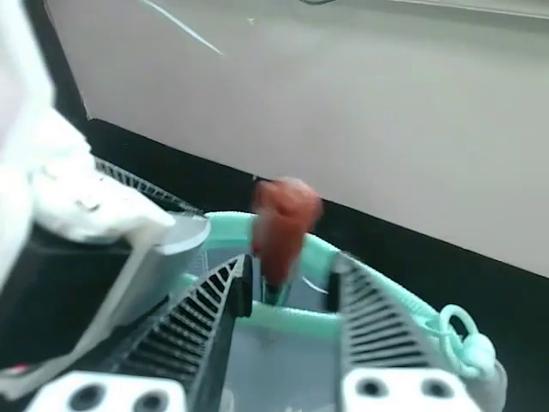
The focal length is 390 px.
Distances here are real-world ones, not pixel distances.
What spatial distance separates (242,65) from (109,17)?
0.745 ft

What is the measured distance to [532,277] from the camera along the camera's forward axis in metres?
0.398

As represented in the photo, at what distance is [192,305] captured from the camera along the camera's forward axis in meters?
0.108

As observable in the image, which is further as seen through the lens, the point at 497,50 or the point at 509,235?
the point at 509,235

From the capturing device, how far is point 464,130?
0.361 metres

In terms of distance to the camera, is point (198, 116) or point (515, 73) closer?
point (515, 73)

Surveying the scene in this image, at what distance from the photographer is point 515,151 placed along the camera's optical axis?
0.348 metres

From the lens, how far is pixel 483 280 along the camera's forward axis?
1.315 feet

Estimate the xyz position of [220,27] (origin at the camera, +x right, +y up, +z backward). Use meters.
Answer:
(-0.072, 0.202, -0.439)

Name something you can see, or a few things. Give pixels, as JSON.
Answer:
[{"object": "pen", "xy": [282, 223]}, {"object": "pouch", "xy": [386, 284]}]

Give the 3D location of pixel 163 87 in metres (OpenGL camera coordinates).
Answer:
(-0.173, 0.170, -0.556)

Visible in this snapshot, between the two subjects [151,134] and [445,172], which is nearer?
[445,172]

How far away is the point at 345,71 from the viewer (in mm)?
389

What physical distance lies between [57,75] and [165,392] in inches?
29.20

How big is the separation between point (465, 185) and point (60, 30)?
635 millimetres

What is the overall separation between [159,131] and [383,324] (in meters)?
0.591

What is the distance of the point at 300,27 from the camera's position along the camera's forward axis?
0.386m

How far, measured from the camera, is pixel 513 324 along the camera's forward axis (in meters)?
0.363
